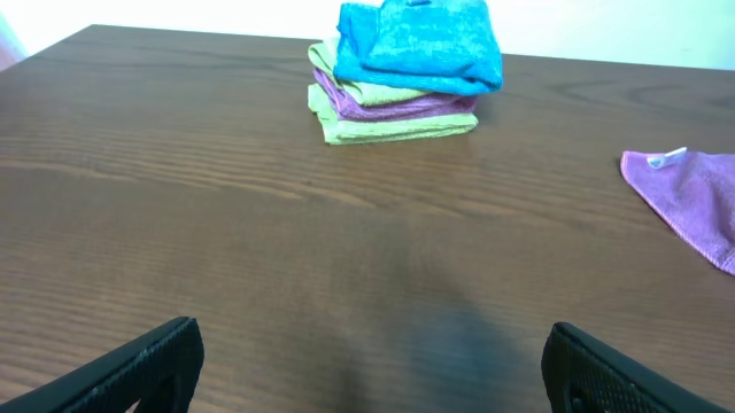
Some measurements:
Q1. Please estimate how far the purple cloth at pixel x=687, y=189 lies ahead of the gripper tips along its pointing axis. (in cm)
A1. 22.4 cm

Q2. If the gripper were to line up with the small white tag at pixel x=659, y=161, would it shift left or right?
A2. Right

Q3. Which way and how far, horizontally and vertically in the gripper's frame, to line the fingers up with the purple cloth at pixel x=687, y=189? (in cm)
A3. Right by 27.5 cm / down by 5.5 cm

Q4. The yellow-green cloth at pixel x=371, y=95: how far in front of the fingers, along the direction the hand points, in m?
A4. 0.272 m

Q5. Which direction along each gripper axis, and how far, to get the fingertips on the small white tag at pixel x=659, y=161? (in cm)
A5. Right by 27.6 cm / down by 4.3 cm / forward by 26.6 cm

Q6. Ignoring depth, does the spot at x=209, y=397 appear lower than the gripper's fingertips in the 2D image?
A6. Yes

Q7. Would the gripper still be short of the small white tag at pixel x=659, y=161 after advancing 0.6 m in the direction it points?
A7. No

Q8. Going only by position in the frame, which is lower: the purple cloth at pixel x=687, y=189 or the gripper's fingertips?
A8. The gripper's fingertips

